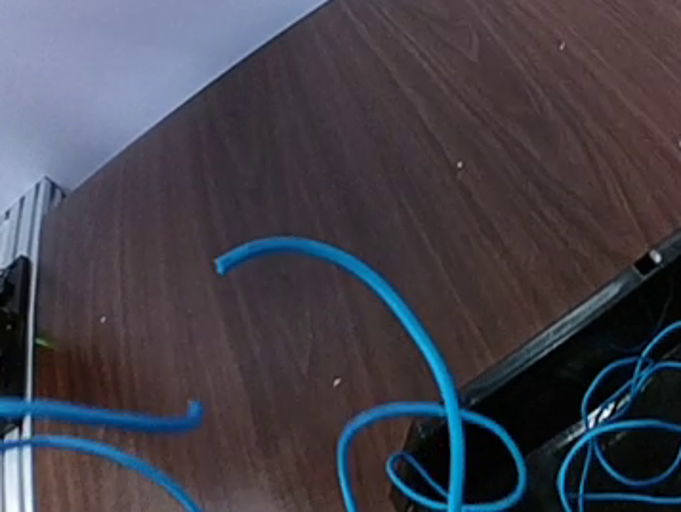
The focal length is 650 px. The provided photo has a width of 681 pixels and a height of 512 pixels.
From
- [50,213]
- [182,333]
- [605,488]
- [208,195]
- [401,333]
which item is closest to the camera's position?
[605,488]

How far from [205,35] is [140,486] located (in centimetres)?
44.6

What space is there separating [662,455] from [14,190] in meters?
0.72

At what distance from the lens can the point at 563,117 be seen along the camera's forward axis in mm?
371

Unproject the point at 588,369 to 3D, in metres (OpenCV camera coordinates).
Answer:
(0.099, 0.047, 0.247)

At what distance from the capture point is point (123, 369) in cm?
47.3

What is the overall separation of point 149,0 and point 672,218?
525mm

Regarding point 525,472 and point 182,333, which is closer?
point 525,472

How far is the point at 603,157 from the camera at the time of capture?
0.34 m

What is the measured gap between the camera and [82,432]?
463 mm

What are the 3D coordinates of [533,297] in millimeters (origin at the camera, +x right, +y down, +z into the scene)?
(100, 22, 326)

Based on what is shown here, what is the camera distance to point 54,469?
46.4 cm

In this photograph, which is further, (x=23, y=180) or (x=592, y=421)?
(x=23, y=180)

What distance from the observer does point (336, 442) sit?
346mm

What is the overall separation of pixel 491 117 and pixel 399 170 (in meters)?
0.07

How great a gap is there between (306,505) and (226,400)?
0.311 feet

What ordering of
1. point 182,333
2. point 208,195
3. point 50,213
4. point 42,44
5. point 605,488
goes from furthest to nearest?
point 50,213 > point 42,44 > point 208,195 > point 182,333 > point 605,488

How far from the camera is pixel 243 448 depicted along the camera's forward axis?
378mm

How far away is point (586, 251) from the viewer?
322 mm

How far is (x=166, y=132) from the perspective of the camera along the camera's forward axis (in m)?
0.61

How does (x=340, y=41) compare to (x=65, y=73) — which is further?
(x=65, y=73)

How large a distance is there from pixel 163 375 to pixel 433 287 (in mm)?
208

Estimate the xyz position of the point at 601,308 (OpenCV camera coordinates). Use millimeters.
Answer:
(94, 20, 222)
